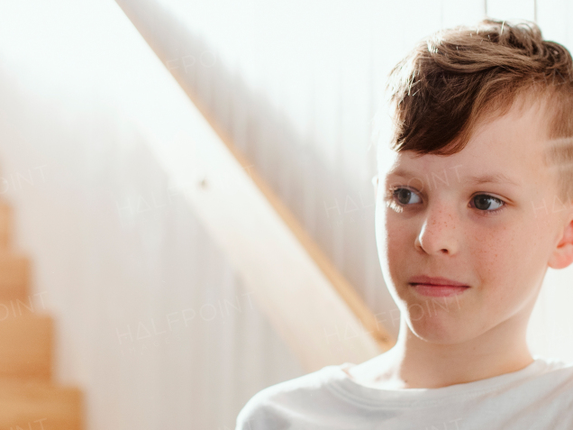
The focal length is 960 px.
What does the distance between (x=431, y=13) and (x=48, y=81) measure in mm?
1434

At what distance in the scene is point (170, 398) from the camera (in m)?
1.50

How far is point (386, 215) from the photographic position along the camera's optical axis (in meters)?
0.82

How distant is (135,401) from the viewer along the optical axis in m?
1.63

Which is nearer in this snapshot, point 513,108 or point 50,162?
point 513,108

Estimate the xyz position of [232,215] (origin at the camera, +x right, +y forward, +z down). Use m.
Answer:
(-0.07, 1.31, 0.00)

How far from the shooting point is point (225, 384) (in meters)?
1.32

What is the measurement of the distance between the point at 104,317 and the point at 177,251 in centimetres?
38

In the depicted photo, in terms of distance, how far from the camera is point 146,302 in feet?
5.36

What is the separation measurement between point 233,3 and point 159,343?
0.60m

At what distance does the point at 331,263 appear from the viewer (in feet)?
4.21

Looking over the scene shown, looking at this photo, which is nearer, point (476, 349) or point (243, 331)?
point (476, 349)

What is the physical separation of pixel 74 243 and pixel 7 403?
400mm

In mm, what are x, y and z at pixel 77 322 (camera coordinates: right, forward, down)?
(-433, 1994, 222)

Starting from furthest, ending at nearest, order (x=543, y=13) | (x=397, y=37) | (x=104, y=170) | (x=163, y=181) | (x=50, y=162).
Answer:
(x=50, y=162), (x=104, y=170), (x=163, y=181), (x=397, y=37), (x=543, y=13)

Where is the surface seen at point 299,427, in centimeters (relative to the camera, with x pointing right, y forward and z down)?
(1, 87, 19)

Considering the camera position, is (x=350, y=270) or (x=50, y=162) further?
(x=50, y=162)

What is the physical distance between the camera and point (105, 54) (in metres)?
1.88

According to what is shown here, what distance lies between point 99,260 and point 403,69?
3.80ft

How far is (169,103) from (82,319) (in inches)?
24.3

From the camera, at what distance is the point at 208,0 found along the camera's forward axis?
181cm

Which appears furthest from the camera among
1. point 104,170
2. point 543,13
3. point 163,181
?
point 104,170

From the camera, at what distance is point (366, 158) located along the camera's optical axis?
1.22 metres
